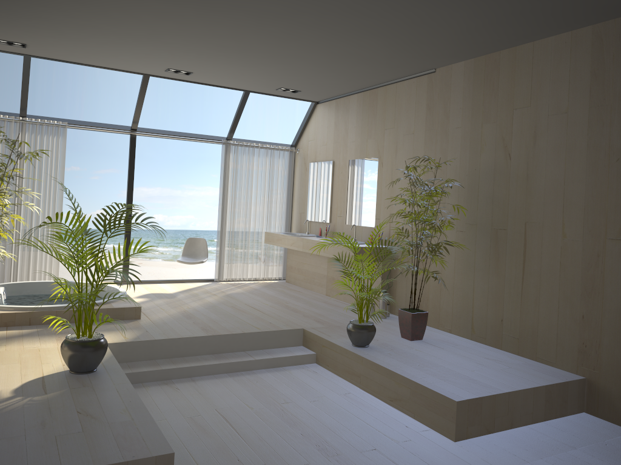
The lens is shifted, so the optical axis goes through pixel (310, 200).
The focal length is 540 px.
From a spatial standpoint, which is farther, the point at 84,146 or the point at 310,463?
the point at 84,146

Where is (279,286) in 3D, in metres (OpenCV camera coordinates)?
(-0.45, 1.26, 7.83)

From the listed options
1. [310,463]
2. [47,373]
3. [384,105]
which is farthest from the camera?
[384,105]

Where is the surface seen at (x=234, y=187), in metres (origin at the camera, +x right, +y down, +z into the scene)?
(-1.13, -0.18, 7.99)

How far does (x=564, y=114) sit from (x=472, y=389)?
2341mm

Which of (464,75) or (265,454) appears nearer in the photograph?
(265,454)

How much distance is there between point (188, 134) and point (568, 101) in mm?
5113

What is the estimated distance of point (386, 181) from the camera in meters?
6.44

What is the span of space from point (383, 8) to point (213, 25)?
1.55 meters

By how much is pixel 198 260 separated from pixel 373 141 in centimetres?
286

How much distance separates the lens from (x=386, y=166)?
6454 millimetres

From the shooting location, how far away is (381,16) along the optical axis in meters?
4.29

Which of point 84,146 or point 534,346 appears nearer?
point 534,346

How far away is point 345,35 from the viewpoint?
15.8ft

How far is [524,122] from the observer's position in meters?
4.74

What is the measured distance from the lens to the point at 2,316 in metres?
4.71

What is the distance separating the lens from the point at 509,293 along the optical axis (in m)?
4.80

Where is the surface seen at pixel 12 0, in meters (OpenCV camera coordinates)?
(-2.43, -1.63, 4.38)

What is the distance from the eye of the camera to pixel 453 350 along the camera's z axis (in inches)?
186

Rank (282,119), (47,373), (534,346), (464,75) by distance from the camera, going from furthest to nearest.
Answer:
(282,119)
(464,75)
(534,346)
(47,373)

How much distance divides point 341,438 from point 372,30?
325 cm

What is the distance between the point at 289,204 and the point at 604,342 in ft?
16.9

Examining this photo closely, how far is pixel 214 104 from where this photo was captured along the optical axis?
18.0 metres
